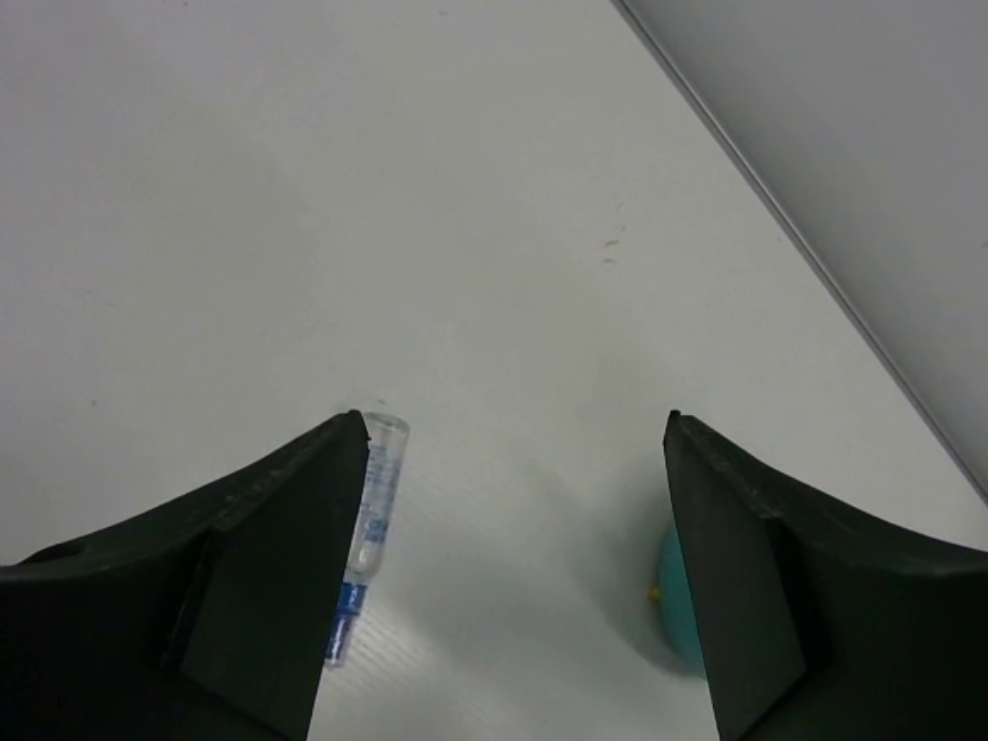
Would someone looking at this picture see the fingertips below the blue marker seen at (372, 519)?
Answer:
no
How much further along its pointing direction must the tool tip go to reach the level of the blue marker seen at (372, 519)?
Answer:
9 centimeters
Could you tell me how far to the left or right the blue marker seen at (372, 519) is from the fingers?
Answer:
left by 9 centimeters
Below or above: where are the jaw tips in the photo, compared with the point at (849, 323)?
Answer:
below
